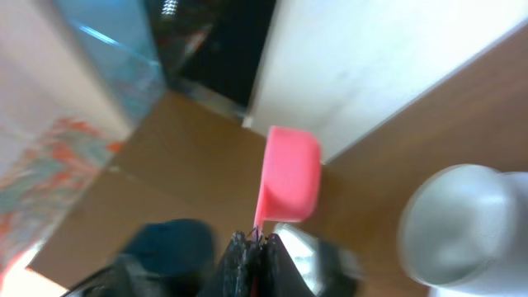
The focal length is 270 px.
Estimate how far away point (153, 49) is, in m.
1.10
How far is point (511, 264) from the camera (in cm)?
19.6
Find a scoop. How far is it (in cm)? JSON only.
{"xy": [290, 178], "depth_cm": 10.9}
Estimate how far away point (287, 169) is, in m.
0.11
